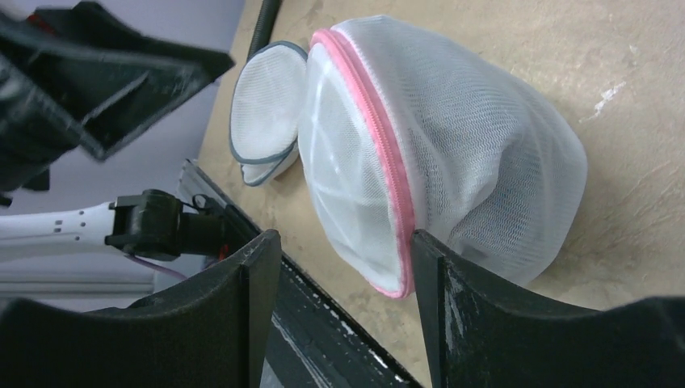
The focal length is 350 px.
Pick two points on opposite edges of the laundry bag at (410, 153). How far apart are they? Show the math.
Real span ~ 15.0 cm
Edges: (303, 165), (576, 137)
Apparent span = sqrt((576 - 303)**2 + (165 - 137)**2) = 274 px
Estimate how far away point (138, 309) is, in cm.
6.4
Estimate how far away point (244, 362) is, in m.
0.10
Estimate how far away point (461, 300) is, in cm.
8.4
